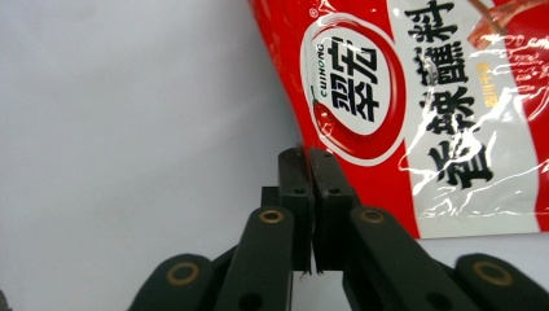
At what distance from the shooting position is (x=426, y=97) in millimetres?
149

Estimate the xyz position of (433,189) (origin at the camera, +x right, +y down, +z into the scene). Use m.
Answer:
(0.077, 0.017, 0.136)

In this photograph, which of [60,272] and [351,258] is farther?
[60,272]

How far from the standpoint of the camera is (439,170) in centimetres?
13.8

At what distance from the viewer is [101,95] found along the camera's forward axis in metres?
0.14

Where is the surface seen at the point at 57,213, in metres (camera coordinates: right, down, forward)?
(-0.093, 0.025, 0.120)

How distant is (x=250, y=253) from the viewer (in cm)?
6.0

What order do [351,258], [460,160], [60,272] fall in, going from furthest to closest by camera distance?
[460,160] > [60,272] > [351,258]

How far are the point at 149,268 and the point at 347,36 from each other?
148 mm

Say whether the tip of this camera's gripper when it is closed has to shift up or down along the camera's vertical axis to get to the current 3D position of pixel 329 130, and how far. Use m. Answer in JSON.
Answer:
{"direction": "up", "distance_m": 0.020}

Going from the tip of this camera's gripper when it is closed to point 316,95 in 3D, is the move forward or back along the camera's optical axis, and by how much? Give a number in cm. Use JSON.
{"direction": "forward", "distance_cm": 2.8}

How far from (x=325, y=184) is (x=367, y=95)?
83 millimetres

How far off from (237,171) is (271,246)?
0.241ft

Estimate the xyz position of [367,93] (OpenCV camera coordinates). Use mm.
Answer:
(48, -32, 147)

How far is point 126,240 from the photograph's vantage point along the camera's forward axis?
0.392ft

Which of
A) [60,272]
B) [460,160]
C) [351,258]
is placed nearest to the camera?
[351,258]

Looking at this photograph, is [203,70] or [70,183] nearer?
[70,183]

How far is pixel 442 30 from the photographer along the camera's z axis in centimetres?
15.9

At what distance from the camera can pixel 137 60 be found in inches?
5.70

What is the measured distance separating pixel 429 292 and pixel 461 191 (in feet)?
0.35

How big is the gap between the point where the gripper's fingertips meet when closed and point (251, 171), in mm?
28

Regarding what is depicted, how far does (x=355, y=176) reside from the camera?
13.5 centimetres

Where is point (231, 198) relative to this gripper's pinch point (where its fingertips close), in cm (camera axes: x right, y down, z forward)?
(-2.9, 1.2, 1.5)

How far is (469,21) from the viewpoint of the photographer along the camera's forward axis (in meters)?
0.16

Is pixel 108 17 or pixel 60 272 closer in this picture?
pixel 60 272

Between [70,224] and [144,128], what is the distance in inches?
2.03

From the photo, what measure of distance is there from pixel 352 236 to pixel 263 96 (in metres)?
0.09
